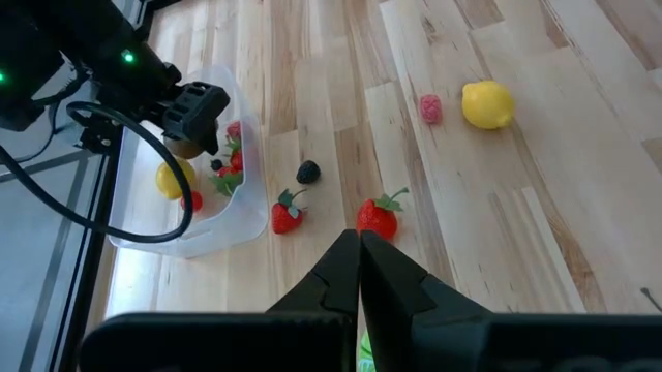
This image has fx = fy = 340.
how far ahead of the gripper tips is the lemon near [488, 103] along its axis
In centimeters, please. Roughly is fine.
Roughly 22 cm

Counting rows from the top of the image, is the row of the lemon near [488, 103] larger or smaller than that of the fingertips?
Smaller

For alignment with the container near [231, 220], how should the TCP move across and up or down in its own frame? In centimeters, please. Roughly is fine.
Left 11 cm, then down 8 cm

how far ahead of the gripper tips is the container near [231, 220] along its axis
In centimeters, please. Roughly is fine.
Roughly 20 cm

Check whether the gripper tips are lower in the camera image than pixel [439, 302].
No

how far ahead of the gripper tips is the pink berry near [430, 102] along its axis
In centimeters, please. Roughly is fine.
Roughly 26 cm

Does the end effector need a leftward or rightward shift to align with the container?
Left

